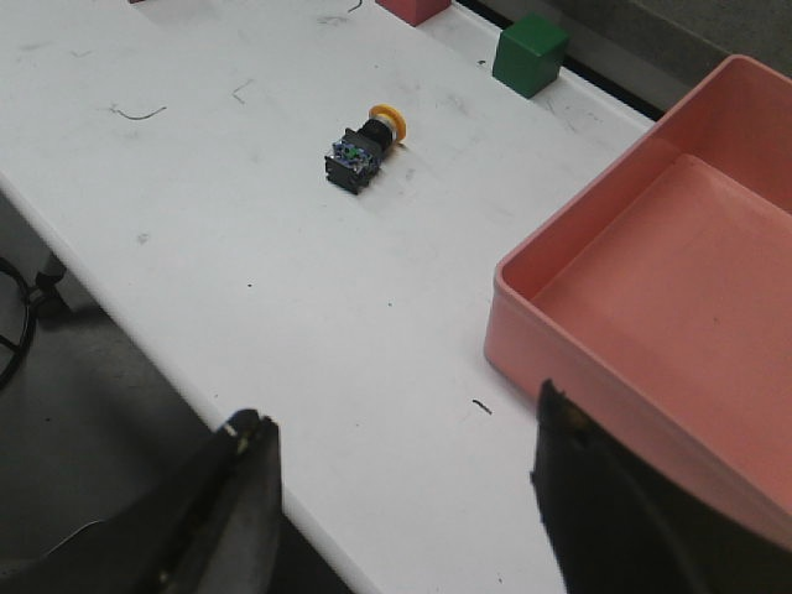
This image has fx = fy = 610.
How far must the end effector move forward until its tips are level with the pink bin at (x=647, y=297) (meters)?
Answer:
approx. 0.341 m
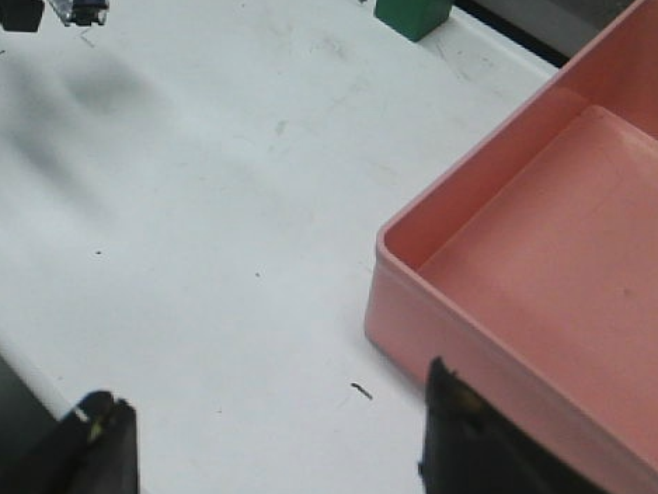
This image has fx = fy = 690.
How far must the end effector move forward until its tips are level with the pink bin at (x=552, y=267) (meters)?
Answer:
approx. 0.341 m
